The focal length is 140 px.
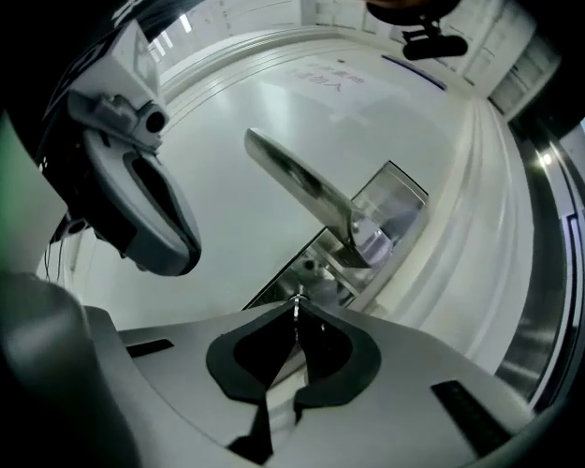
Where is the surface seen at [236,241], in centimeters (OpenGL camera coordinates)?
(-6.3, -0.9, -15.3)

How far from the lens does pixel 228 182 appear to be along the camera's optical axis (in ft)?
0.565

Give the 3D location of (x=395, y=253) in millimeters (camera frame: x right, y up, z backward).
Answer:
(106, -20, -126)

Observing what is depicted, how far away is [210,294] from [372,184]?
0.734 feet

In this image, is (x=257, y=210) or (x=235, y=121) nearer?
(x=257, y=210)

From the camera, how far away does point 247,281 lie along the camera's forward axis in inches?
5.56

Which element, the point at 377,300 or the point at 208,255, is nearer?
the point at 377,300

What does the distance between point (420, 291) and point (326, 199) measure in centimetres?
11.1

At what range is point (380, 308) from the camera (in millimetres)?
103

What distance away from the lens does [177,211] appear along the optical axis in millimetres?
82

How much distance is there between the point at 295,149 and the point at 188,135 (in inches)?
9.58

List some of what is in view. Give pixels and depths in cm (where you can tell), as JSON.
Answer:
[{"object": "white door", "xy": [273, 98]}, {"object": "key", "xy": [298, 299]}, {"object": "lever handle", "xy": [300, 186], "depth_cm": 8.1}, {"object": "lock plate", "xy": [394, 205], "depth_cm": 13.4}]

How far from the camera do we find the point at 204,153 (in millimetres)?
195

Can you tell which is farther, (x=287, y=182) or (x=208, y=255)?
(x=208, y=255)

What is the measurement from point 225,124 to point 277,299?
0.963ft

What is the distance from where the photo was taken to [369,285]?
120 mm

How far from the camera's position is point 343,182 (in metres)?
0.153

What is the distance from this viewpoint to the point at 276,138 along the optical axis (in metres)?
0.180
